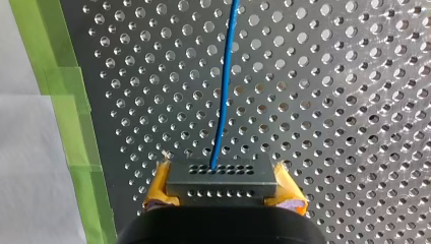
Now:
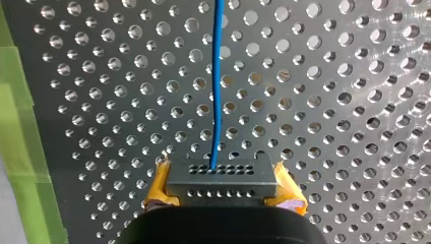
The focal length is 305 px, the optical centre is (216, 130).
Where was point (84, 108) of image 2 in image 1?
[130, 112]
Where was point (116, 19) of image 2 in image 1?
[156, 46]
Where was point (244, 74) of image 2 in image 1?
[252, 85]
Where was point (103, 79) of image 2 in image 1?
[145, 90]
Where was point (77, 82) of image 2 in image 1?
[126, 93]
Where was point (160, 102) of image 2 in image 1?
[188, 107]
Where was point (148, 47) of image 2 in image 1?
[180, 66]
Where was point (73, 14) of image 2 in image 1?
[124, 43]
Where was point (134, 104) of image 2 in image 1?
[168, 109]
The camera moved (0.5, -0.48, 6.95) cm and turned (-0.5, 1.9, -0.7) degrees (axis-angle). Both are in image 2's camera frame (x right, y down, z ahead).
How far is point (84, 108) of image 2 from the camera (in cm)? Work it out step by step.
Same point in image 1: (130, 112)
Lens distortion: small
Corrected for the turn = (130, 112) rotated by (0.5, -1.9, 0.7) degrees = (119, 108)
Disparity in x = 119 − 84 = 35 px
Pixels from centre = 119 − 216 = -97 px
Depth = (focal length × move right − pixels from centre × move ahead) ÷ disparity = (305 × 0.5 − (-97) × 6.95) ÷ 35 = (152.5 − (-674.15)) ÷ 35 = 826.65 ÷ 35 = 23.6 cm
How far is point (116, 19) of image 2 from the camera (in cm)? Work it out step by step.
Same point in image 1: (156, 46)
Lens distortion: small
Corrected for the turn = (156, 46) rotated by (0.5, -1.9, 0.7) degrees = (146, 42)
Disparity in x = 146 − 116 = 30 px
Pixels from centre = 146 − 216 = -70 px
Depth = (focal length × move right − pixels from centre × move ahead) ÷ disparity = (305 × 0.5 − (-70) × 6.95) ÷ 30 = (152.5 − (-486.5)) ÷ 30 = 639 ÷ 30 = 21.3 cm
